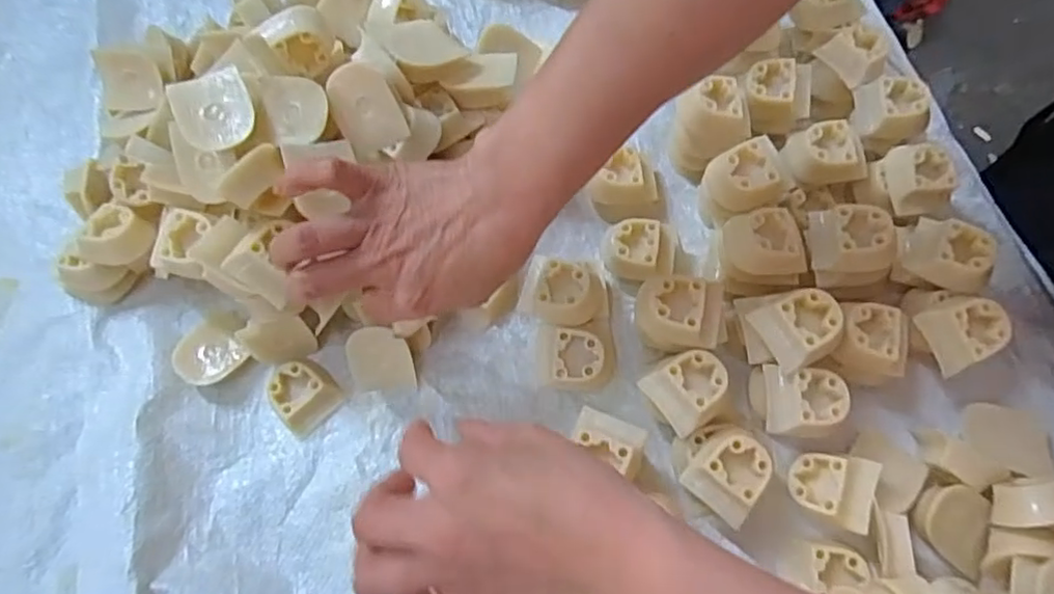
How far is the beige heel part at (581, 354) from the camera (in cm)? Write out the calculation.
Edge pixels: (539, 357), (614, 357)
Actual size ≈ 4.6 cm
Size in pixels = 614 − 539 = 75 px
Focal length ≈ 640 px
Distance from the camera = focal length × actual size / size in pixels = 640 × 4.6 / 75 = 39.3 cm
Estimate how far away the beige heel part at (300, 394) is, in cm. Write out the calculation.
Edge pixels: (275, 367), (321, 423)
Actual size ≈ 4.5 cm
Size in pixels = √((321 − 275)² + (423 − 367)²) = 72 px
Distance from the camera = focal length × actual size / size in pixels = 640 × 4.5 / 72 = 40.0 cm
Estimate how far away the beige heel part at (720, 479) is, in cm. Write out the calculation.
Edge pixels: (757, 440), (704, 504)
Actual size ≈ 4.4 cm
Size in pixels = √((757 − 704)² + (504 − 440)²) = 83 px
Distance from the camera = focal length × actual size / size in pixels = 640 × 4.4 / 83 = 33.9 cm
